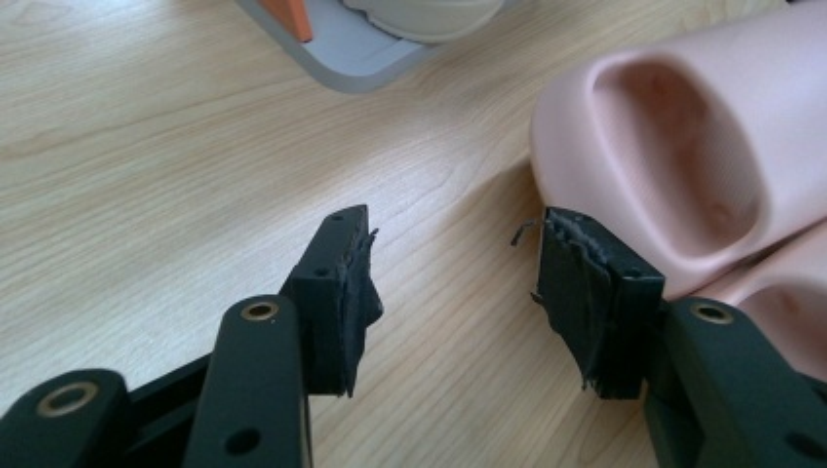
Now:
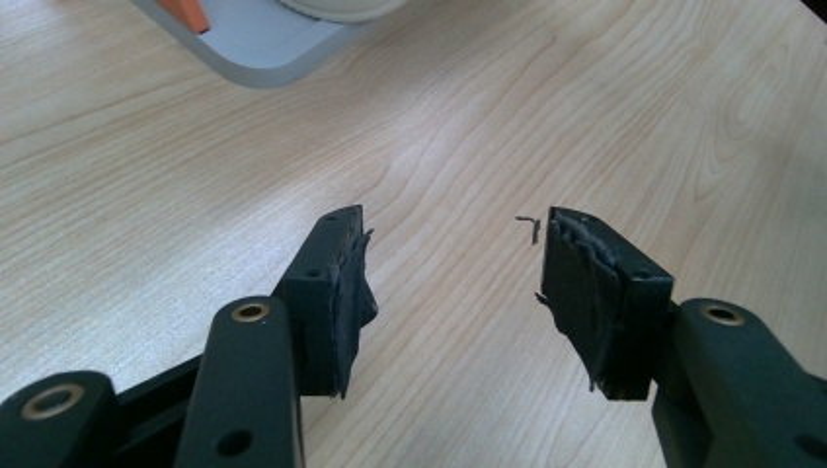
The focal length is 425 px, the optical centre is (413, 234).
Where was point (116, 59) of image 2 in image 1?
[232, 59]
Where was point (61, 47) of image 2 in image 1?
[191, 47]
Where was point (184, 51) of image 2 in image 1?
[286, 57]
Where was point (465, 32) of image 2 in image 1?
[524, 59]
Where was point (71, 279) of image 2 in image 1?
[189, 235]
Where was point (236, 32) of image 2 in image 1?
[333, 43]
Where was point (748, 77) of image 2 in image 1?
hidden
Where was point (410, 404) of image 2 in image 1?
[462, 378]
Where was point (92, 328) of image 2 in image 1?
[203, 277]
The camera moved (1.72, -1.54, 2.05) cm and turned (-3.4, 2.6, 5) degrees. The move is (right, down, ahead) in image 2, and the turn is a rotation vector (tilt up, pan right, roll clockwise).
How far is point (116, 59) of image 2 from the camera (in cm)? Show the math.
In image 1: (232, 59)
Lens distortion: small
With the camera's turn undone = (232, 59) rotated by (3.4, -2.6, -5) degrees = (187, 43)
Parallax in x = 187 - 116 = 71 px
Pixels from centre = 187 - 413 = -226 px
Depth = (focal length * move right - pixels from centre * move ahead) / parallax = (425 * 1.72 - (-226) * 2.05) / 71 = (731 - (-463.3)) / 71 = 1194.3 / 71 = 16.8 cm
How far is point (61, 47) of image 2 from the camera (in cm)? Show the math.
In image 1: (191, 47)
Lens distortion: small
With the camera's turn undone = (191, 47) rotated by (3.4, -2.6, -5) degrees = (142, 33)
Parallax in x = 142 - 61 = 81 px
Pixels from centre = 142 - 413 = -271 px
Depth = (focal length * move right - pixels from centre * move ahead) / parallax = (425 * 1.72 - (-271) * 2.05) / 81 = (731 - (-555.55)) / 81 = 1286.55 / 81 = 15.9 cm
